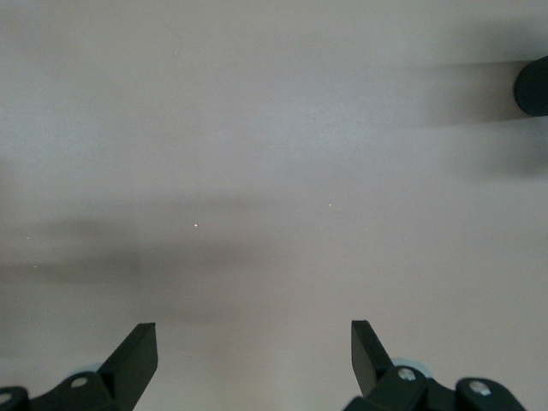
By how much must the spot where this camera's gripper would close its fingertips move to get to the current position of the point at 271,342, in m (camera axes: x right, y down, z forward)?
(0.002, 0.205, 0.478)

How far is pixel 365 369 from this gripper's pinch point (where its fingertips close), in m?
0.058

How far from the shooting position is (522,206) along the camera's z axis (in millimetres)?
597

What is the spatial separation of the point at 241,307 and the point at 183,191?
0.245 metres

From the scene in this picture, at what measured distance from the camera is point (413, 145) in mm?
581

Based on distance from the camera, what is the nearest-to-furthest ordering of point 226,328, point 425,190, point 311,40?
point 311,40, point 425,190, point 226,328

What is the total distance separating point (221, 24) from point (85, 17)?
8.95 inches

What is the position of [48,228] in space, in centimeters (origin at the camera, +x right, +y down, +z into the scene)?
(-42.1, 3.9, 60.6)

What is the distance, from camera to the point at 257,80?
0.564 metres

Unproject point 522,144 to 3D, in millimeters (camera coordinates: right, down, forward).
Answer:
(436, -111, 579)

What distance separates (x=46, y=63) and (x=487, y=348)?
0.964 metres

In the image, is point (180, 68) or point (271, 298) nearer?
point (180, 68)

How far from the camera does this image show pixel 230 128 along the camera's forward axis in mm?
577

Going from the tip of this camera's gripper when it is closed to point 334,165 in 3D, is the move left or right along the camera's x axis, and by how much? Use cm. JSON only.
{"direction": "right", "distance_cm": 11.4}

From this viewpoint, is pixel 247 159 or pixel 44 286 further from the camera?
pixel 44 286

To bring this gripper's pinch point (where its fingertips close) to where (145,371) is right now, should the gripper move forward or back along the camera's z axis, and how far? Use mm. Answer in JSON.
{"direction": "back", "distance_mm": 21}

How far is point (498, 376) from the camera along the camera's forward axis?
65.3 cm

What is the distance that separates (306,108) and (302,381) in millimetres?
525

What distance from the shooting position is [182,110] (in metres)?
0.572

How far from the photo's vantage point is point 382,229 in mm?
605

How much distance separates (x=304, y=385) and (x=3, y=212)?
0.657 meters

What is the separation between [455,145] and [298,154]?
279 mm

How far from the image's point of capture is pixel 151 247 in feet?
2.008

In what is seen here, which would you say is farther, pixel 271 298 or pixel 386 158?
pixel 271 298

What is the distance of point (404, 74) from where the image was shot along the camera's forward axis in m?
0.562

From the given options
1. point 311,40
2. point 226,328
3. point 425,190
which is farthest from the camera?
point 226,328

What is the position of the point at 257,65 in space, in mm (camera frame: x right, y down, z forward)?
(-32, -240, 560)
